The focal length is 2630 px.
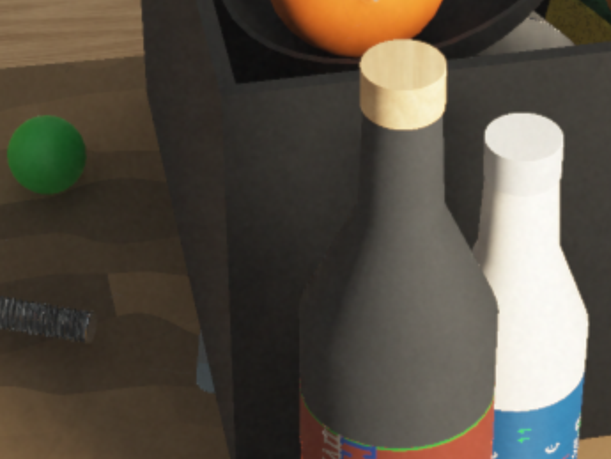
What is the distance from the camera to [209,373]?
124.1 cm

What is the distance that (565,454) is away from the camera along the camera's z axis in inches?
42.72

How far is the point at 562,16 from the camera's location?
1.303 meters

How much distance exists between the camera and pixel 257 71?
1405 millimetres

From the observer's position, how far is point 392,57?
924mm

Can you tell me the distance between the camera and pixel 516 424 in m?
1.059

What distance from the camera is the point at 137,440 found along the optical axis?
1208 mm

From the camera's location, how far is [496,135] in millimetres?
1004

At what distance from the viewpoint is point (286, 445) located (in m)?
1.172
